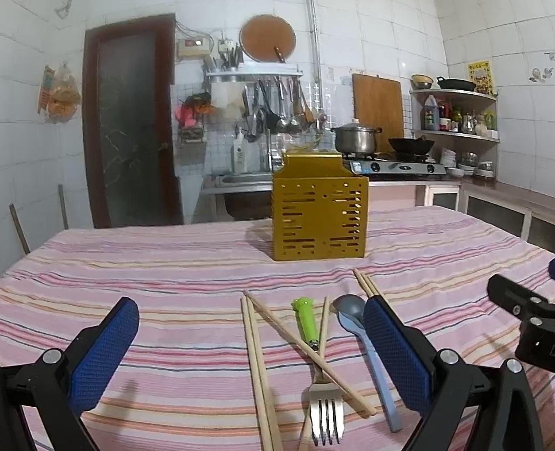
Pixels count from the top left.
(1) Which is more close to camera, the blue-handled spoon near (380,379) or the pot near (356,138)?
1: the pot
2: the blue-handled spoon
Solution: 2: the blue-handled spoon
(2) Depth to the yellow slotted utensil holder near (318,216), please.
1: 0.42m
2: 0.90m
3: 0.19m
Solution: 1: 0.42m
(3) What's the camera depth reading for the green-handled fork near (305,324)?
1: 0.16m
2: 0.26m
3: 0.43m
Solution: 2: 0.26m
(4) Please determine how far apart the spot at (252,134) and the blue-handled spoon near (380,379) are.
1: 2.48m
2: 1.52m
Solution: 2: 1.52m
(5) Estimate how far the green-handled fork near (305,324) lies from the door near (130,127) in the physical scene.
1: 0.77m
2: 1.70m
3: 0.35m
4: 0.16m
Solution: 2: 1.70m
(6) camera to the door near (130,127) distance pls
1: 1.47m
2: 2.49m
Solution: 1: 1.47m
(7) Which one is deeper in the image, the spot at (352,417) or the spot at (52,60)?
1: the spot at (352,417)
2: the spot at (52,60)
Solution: 2: the spot at (52,60)
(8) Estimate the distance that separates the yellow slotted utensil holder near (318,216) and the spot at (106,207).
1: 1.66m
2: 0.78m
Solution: 1: 1.66m
